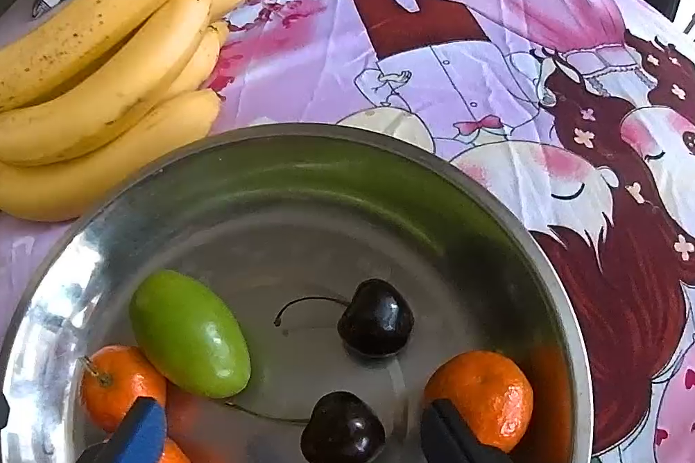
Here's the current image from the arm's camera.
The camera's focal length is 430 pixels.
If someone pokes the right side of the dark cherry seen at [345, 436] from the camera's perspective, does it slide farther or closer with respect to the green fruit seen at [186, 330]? Closer
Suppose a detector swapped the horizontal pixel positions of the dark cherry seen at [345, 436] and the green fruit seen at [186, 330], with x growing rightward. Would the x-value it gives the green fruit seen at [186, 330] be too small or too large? Too large
